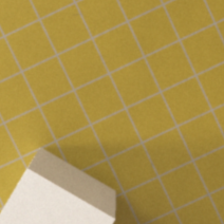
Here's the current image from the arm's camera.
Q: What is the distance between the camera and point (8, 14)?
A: 0.252 m.
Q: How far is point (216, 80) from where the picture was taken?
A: 0.255 m.
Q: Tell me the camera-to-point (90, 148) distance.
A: 0.260 m.
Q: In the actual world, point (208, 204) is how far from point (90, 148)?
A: 0.054 m.
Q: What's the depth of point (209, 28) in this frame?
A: 0.252 m.
